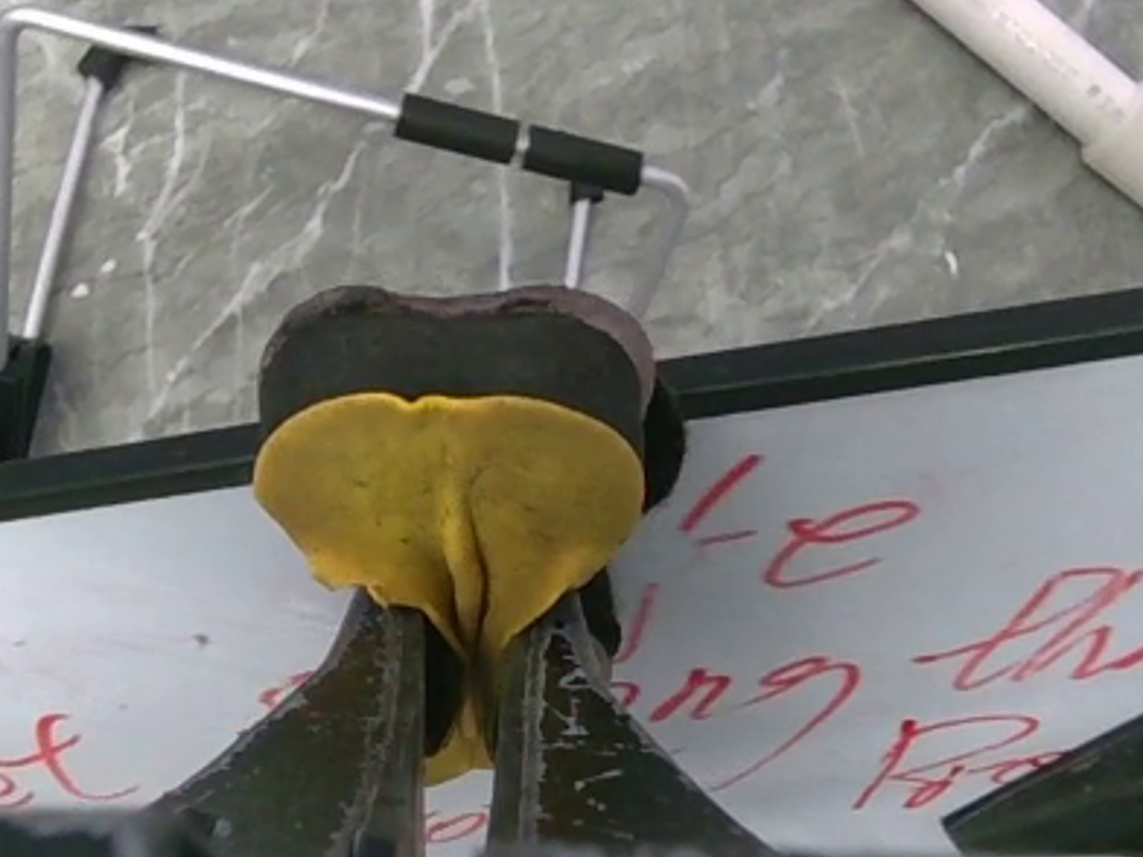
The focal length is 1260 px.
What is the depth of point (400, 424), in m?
0.115
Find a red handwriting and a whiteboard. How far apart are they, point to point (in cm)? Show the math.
Red handwriting: at (989, 733), depth ≈ 20.6 cm
Whiteboard: at (954, 566), depth ≈ 16.5 cm
Offset across the image ≈ 3.6 cm
Depth offset = 20.6 − 16.5 = 4.1 cm
Distance = √(offset across the image² + depth offset²) = √(3.6² + 4.1²) = 5.5 cm
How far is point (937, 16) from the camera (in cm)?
43.1
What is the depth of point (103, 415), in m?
0.359
